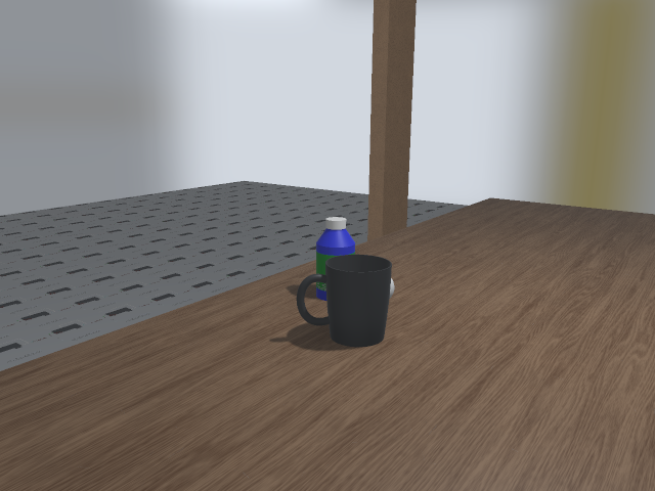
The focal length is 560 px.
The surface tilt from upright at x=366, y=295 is 3°.
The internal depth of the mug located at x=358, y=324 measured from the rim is 93 mm.
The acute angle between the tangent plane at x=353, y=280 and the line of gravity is 1°.
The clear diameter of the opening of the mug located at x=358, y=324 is 78 mm.
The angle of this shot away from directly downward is 76°.
